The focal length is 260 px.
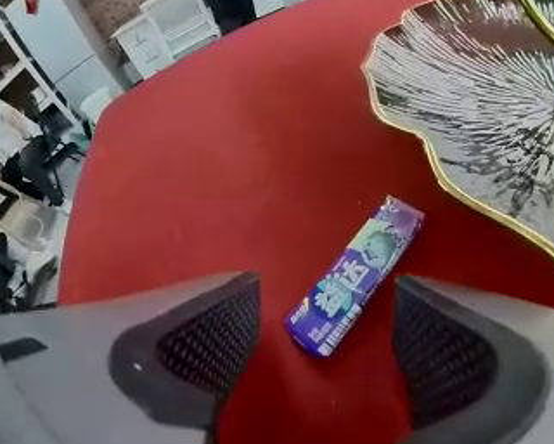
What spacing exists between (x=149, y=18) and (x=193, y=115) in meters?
2.19

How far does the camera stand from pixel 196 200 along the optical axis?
0.20m

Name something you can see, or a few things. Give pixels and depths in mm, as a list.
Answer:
- gum pack (354, 274): 115 mm

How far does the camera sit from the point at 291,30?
30.6cm

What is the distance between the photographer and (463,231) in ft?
0.37

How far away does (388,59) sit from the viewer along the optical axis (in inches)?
4.94

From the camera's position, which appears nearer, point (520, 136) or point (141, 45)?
point (520, 136)

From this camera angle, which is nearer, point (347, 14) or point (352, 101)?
point (352, 101)

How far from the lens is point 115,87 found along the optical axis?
225.7 centimetres

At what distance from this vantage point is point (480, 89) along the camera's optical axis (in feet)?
0.39

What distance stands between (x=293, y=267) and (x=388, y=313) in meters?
0.05

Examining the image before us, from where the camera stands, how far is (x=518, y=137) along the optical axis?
98mm

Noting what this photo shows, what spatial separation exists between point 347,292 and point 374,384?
0.136 ft

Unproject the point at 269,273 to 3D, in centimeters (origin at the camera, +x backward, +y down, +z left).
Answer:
(-14.9, 2.8, 0.4)

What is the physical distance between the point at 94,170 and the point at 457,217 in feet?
1.19

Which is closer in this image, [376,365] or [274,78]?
[376,365]

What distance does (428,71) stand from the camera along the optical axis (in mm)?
127

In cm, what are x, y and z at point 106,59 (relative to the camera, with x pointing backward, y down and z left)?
(-217.9, -149.3, 182.3)
